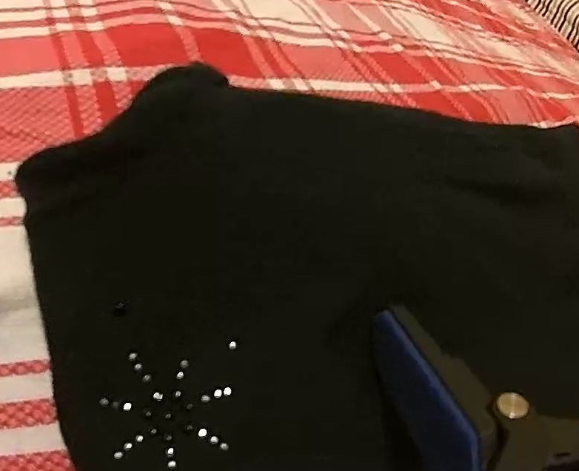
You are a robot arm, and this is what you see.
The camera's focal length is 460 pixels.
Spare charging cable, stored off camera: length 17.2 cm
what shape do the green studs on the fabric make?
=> The studs are silvery, not green, and they form a starburst.
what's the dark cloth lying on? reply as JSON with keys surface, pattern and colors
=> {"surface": "cloth", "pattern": "plaid", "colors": ["red", "white"]}
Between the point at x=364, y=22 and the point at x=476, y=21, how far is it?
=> About 25.1 cm
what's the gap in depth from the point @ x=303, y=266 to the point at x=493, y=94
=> About 16.7 cm
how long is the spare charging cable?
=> 17.2 cm
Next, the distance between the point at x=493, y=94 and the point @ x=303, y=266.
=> About 25.0 cm
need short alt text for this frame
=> Dark fabric with a sparkly starburst
